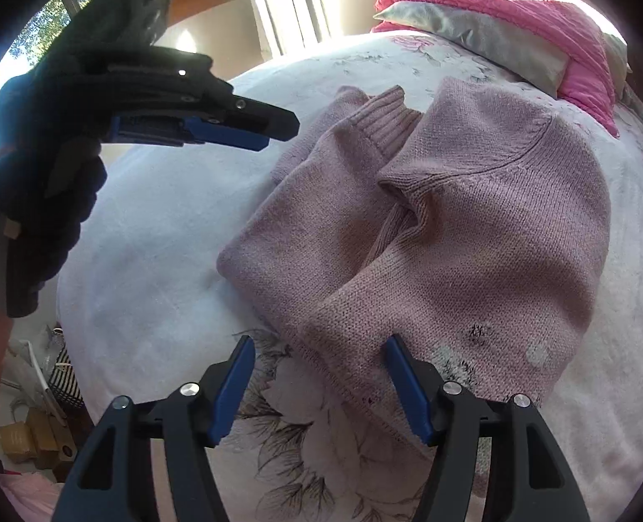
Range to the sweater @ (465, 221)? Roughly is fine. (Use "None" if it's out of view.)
0.13 m

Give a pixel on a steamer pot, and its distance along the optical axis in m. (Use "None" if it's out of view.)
None

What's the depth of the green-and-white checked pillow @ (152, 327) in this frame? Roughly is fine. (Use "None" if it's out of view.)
None

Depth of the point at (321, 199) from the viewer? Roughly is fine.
0.17 m

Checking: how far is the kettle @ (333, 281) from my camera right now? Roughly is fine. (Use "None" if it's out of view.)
None

